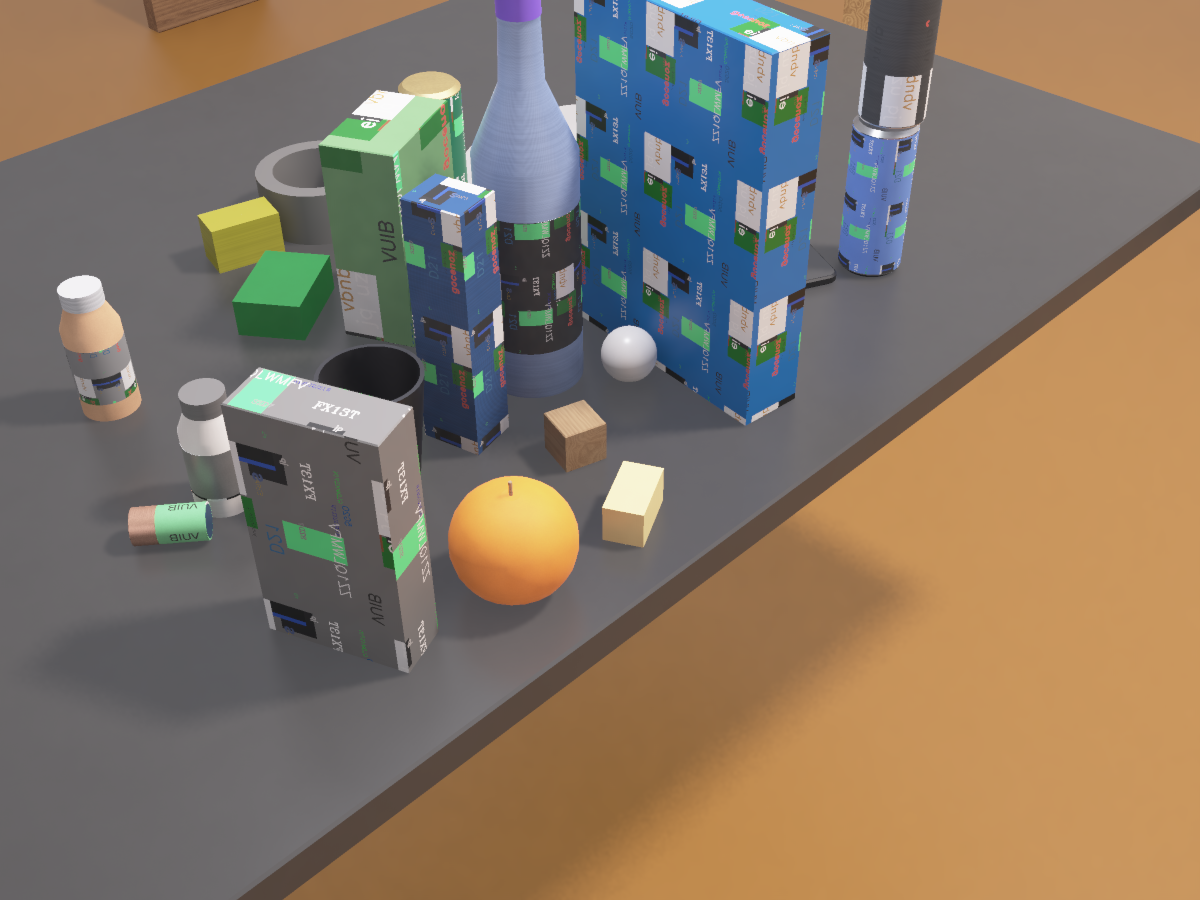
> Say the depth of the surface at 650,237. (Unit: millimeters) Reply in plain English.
Maybe 1033mm.
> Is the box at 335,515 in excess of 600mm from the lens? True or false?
true
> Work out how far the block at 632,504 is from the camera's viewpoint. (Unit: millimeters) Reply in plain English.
928mm, roughly.
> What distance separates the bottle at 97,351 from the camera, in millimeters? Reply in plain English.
Estimated at 1011mm.
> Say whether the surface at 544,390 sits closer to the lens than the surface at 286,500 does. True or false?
false
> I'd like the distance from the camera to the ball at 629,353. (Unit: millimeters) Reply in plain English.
About 1052mm.
